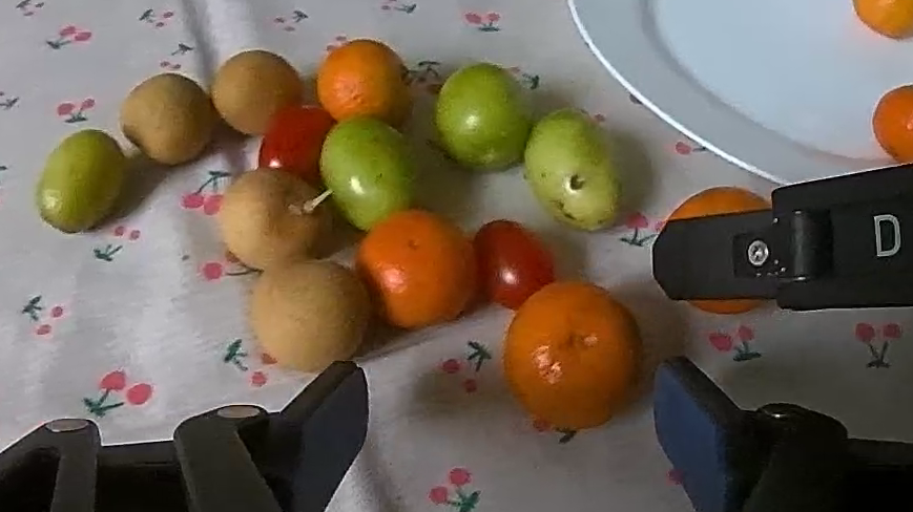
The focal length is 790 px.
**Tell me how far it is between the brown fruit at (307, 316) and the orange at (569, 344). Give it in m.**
The brown fruit at (307, 316) and the orange at (569, 344) are 0.060 meters apart.

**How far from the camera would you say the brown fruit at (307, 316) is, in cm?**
The z-distance from the camera to the brown fruit at (307, 316) is 17.5 centimeters.

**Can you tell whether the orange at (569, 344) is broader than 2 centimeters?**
yes

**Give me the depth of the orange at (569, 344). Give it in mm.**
The depth of the orange at (569, 344) is 173 millimeters.

